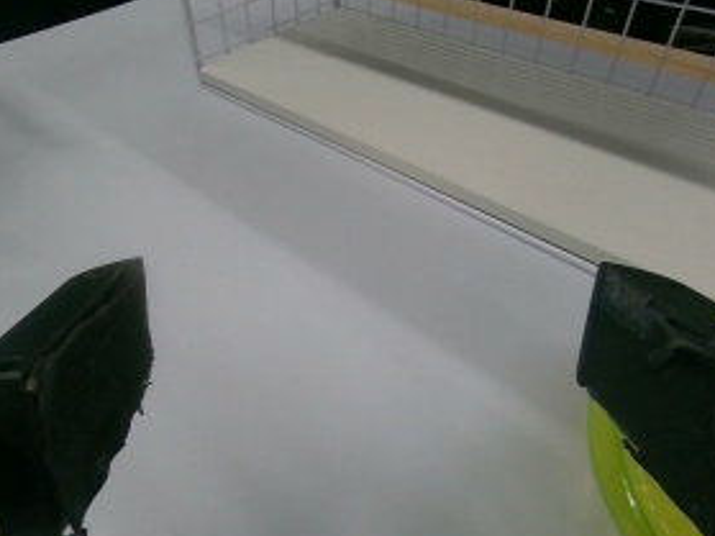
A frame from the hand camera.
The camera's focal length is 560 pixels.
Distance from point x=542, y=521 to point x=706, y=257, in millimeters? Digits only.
146
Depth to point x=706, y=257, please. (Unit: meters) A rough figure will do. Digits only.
0.26
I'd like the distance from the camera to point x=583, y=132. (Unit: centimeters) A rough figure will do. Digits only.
33
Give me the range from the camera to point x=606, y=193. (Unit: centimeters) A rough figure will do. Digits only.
29
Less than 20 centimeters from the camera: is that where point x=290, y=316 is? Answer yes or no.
no
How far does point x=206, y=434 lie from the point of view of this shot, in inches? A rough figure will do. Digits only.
8
